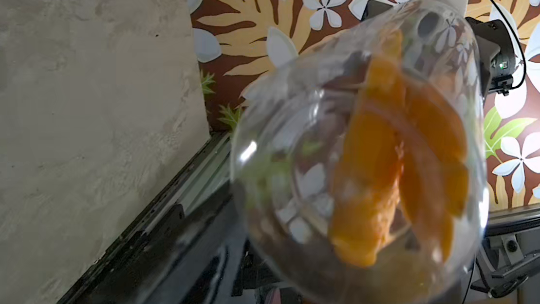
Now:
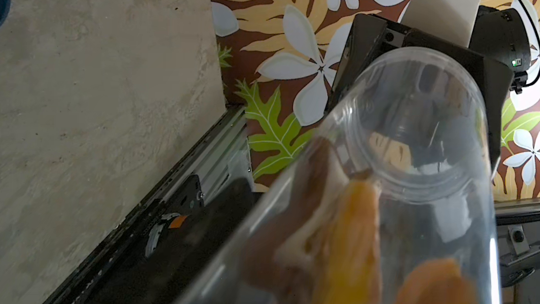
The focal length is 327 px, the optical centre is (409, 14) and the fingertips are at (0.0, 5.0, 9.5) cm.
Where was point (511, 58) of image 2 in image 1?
[498, 60]
